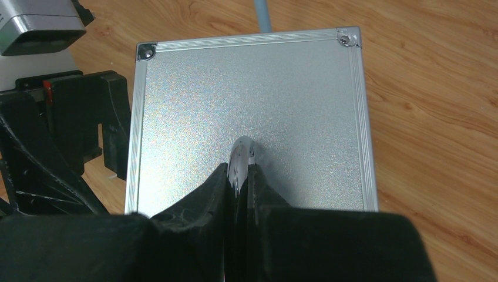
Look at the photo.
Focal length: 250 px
From the end effector fingertips to the case at 268,86 it is 0.056 m.
